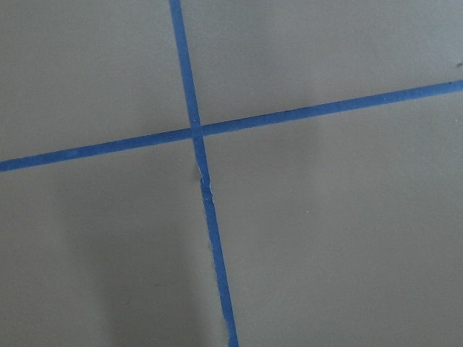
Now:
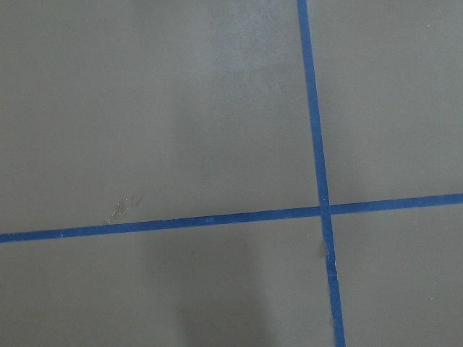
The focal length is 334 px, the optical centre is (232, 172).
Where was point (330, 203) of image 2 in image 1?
[202, 123]
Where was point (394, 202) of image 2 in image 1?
[266, 117]
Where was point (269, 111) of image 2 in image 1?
[129, 26]
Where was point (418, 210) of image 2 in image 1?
[291, 124]
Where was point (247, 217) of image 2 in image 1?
[114, 146]
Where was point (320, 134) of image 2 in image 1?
[186, 49]
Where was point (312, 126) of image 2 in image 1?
[177, 40]
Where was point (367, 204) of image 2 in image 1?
[240, 121]
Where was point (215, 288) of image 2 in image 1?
[86, 225]
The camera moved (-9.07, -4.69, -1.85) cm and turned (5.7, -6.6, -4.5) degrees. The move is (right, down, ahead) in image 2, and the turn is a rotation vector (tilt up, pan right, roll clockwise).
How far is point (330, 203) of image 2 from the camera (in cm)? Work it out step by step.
Match in image 1: (202, 123)
Lens distortion: small
With the camera's turn undone = (202, 123) rotated by (-5.7, 6.6, 4.5) degrees = (243, 156)
Disparity in x = 243 - 330 = -87 px
Pixels from centre = 243 - 232 = 11 px
Depth = (focal length * move right - pixels from centre * move ahead) / disparity = (334 * (-9.07) - 11 * (-1.85)) / (-87) = (-3029.38 - (-20.35)) / (-87) = -3009.03 / (-87) = 34.6 cm
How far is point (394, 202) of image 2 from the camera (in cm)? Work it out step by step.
Match in image 1: (266, 117)
Lens distortion: small
With the camera's turn undone = (266, 117) rotated by (-5.7, 6.6, 4.5) degrees = (308, 154)
Disparity in x = 308 - 394 = -86 px
Pixels from centre = 308 - 232 = 76 px
Depth = (focal length * move right - pixels from centre * move ahead) / disparity = (334 * (-9.07) - 76 * (-1.85)) / (-86) = (-3029.38 - (-140.6)) / (-86) = -2888.78 / (-86) = 33.6 cm
